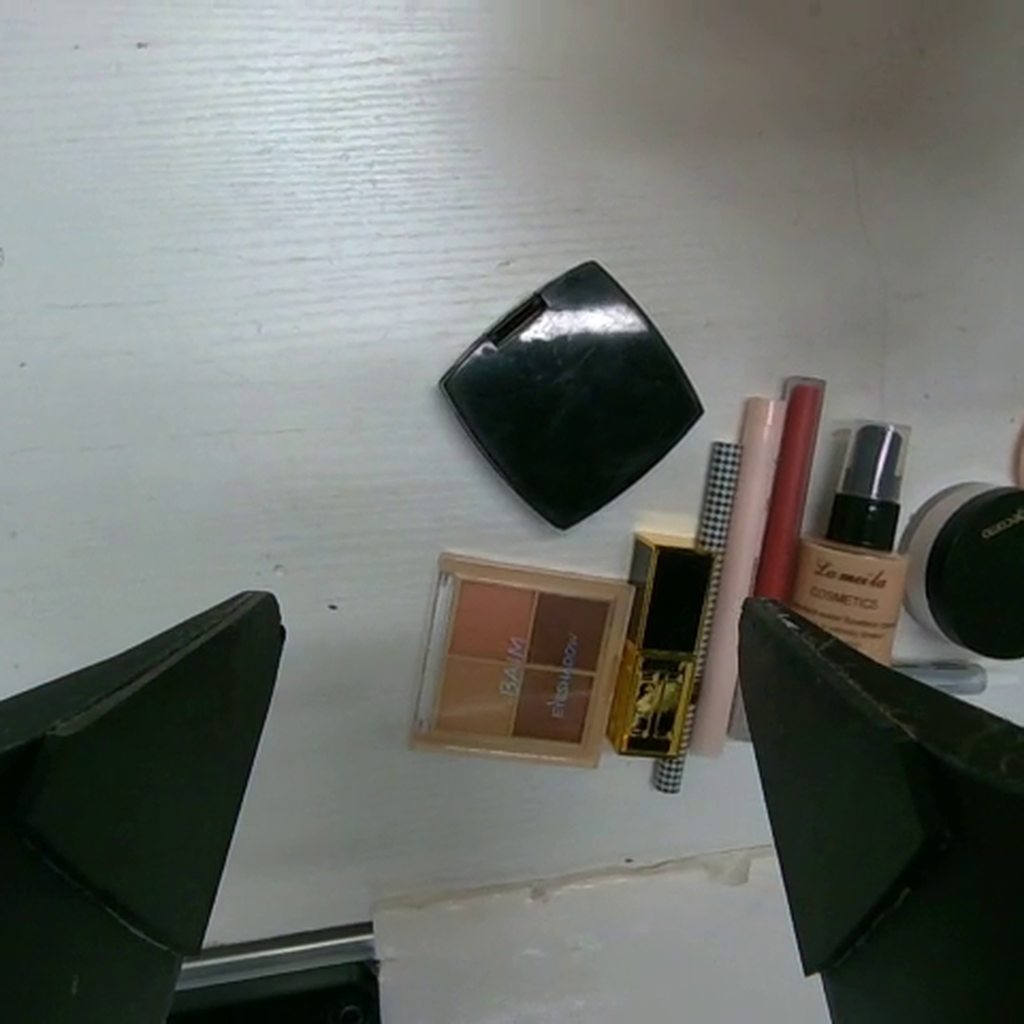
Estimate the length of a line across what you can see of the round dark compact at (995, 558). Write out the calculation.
Physical size ≈ 6.2 cm
Edges: (982, 658), (1005, 487)
Size in pixels = √((1005 - 982)² + (658 - 487)²) = 173 px
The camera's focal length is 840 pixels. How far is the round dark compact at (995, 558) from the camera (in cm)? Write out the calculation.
Distance from the camera = focal length · physical size / size in pixels = 840 · 6.2 / 173 = 30.1 cm
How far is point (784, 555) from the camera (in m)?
0.295
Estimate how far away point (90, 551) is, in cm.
26.4
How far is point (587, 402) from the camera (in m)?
0.265
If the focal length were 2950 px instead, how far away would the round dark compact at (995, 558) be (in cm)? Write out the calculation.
Distance from the camera = focal length · physical size / size in pixels = 2950 · 6.2 / 173 = 105.7 cm
